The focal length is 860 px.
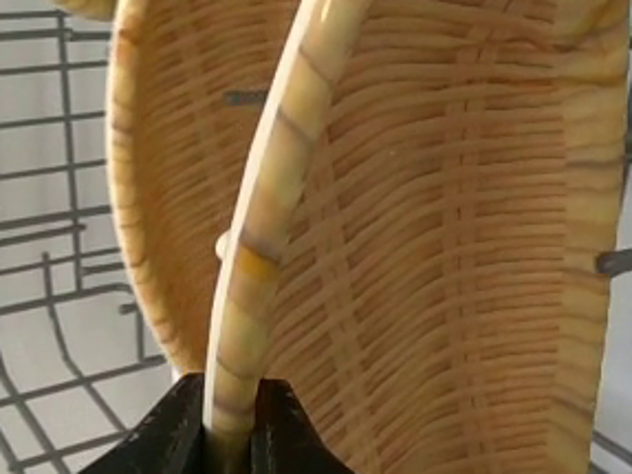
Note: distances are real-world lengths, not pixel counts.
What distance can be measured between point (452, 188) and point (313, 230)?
0.04m

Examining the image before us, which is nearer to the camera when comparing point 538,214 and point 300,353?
point 300,353

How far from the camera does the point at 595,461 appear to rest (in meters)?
0.31

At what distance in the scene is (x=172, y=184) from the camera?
253mm

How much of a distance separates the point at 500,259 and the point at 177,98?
0.351 feet

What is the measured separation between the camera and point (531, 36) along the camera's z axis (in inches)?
6.56

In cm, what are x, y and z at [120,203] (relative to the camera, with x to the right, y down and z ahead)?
(-5.5, -0.9, 24.1)

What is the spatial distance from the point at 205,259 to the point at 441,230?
0.360 ft

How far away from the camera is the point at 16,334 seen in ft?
1.69

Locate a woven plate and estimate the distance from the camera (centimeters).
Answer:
[452, 203], 17.8 centimeters

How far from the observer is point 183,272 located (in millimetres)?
263

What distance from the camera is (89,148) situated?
1.663ft

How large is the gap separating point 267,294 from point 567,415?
0.12 metres

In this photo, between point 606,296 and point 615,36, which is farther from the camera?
point 606,296

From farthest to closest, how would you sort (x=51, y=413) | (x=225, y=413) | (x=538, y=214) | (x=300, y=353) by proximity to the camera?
1. (x=51, y=413)
2. (x=538, y=214)
3. (x=300, y=353)
4. (x=225, y=413)

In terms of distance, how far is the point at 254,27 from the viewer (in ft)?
0.86

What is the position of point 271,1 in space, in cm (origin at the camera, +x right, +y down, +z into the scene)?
(-1.3, -7.1, 26.5)

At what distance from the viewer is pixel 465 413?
197 millimetres
